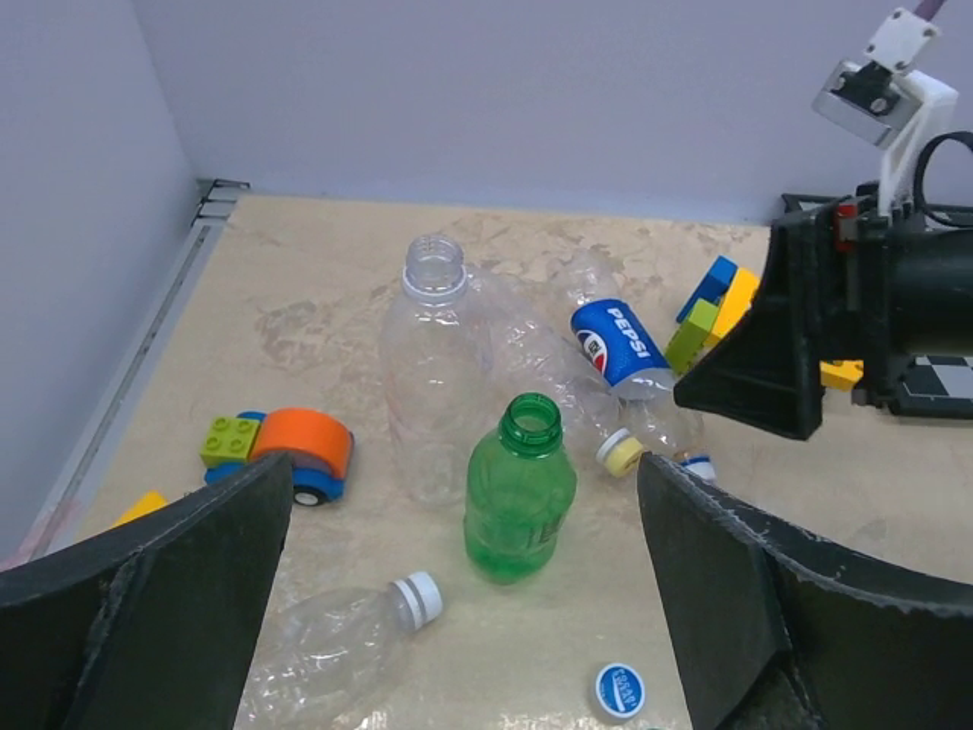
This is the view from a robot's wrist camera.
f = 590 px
Question: how much do we shift the wrist sideways to center the fingers on the green bottle at pixel (522, 479)
Answer: 2.2 centimeters to the right

Question: Compute the lateral displacement of the white cap at pixel (420, 592) from the center of the fingertips.
Answer: 3.7 centimeters to the left

Question: Along the approach vector, what's the offset from the TCP to the green bottle at pixel (522, 479)?
Answer: 7.8 centimeters

